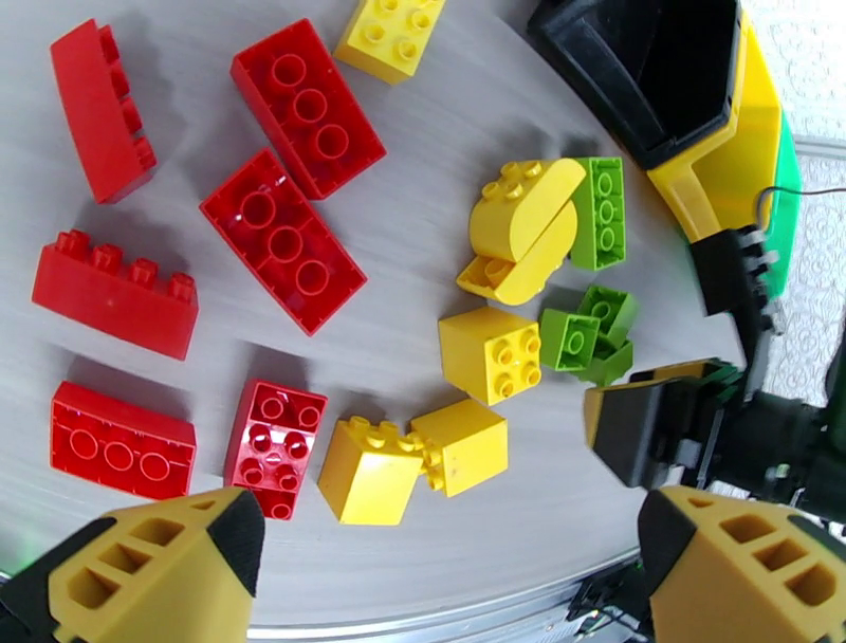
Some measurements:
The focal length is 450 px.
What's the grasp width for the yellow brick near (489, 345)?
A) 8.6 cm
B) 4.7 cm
B) 4.7 cm
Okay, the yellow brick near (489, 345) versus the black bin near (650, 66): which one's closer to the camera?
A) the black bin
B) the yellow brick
B) the yellow brick
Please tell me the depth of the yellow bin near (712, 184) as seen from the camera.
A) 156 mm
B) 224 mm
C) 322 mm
C) 322 mm
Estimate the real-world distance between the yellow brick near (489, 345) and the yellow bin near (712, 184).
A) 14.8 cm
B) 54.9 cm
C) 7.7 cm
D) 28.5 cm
D) 28.5 cm
